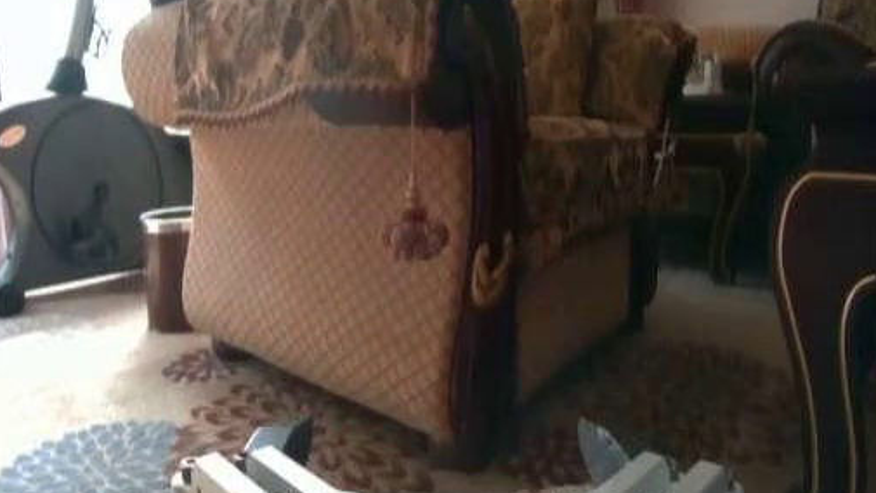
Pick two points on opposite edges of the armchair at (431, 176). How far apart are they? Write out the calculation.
True span ≈ 141.4 cm
Edges: (131, 34), (651, 281)
Span in pixels = √((651 - 131)² + (281 - 34)²) = 576 px
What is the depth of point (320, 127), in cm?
109.5
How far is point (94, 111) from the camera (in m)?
2.073
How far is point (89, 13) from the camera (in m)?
2.059
